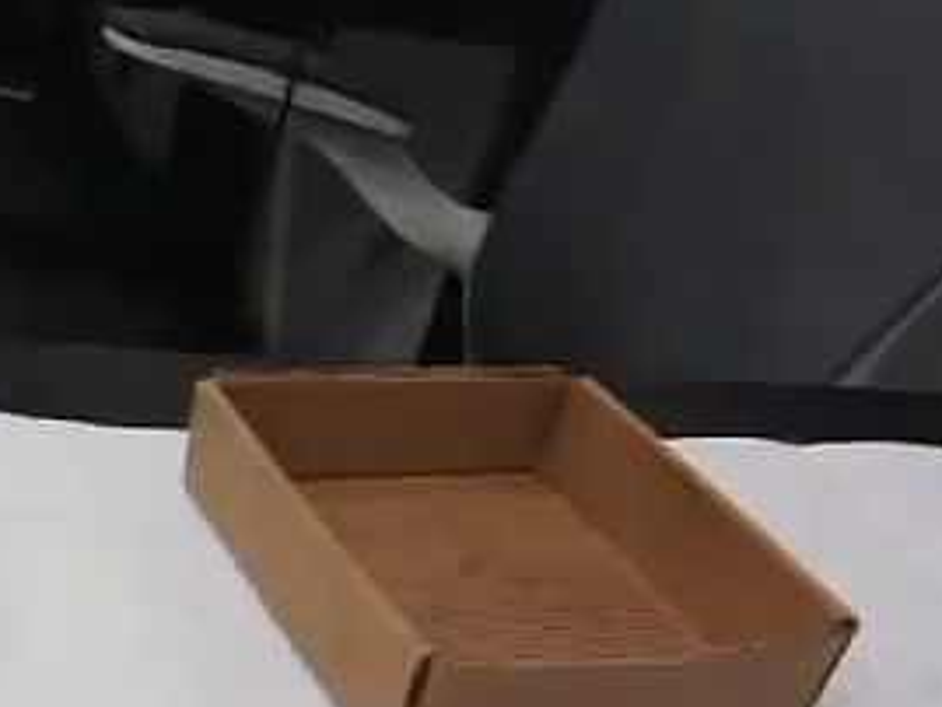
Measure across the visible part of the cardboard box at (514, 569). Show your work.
Physical size ~ 16.5 cm
Endpoints: (249, 576), (791, 562)
Apparent size = sqrt((791 - 249)**2 + (576 - 562)**2) = 542 px
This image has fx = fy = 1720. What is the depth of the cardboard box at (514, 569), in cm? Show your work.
Depth = focal length * physical size / apparent size = 1720 * 16.5 / 542 = 52.4 cm
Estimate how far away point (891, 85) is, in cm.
103.4
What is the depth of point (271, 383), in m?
0.563
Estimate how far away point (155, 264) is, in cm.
240.7
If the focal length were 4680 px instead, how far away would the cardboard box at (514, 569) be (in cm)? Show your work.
Depth = focal length * physical size / apparent size = 4680 * 16.5 / 542 = 142.5 cm
